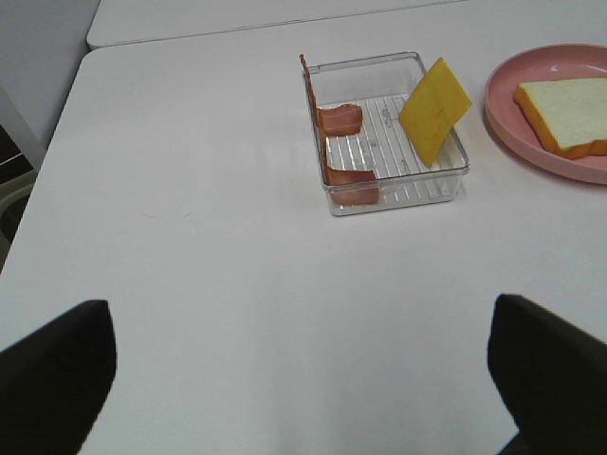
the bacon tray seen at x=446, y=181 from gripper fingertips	0.345 m.
